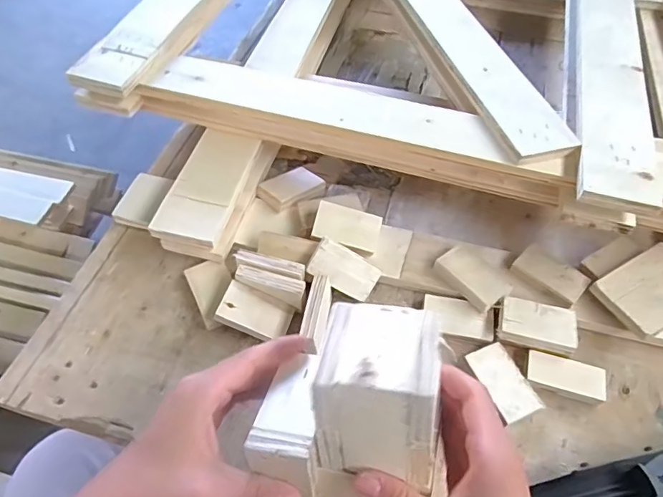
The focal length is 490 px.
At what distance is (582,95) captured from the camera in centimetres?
55.6

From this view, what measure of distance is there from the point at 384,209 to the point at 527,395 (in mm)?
264

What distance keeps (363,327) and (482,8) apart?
0.809 metres

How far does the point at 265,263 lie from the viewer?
1.624 feet

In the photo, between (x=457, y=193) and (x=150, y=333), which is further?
(x=457, y=193)

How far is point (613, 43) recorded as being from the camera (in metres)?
0.617

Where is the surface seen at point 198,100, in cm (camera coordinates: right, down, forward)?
(-15.7, -17.5, 57.7)

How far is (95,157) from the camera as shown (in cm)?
156.8

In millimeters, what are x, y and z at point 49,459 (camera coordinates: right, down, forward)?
(-358, 268, 618)

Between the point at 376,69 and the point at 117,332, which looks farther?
the point at 376,69

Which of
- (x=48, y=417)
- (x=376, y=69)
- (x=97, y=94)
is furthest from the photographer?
(x=376, y=69)

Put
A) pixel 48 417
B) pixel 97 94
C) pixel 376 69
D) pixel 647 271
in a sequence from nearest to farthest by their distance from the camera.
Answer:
pixel 48 417 → pixel 647 271 → pixel 97 94 → pixel 376 69

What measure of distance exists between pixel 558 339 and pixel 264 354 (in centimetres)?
28.8

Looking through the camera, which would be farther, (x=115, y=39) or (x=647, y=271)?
(x=115, y=39)

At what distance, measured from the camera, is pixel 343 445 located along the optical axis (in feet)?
1.022

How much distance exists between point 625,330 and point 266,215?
15.66 inches

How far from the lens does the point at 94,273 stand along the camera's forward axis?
0.534m

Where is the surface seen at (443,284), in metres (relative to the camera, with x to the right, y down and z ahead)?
(0.118, 0.038, 0.513)

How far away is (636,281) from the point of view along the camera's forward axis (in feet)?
1.610

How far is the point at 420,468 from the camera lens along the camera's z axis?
11.98 inches

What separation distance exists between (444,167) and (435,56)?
0.177 metres

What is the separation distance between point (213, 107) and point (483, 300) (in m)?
0.377

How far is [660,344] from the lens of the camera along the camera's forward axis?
49.9cm
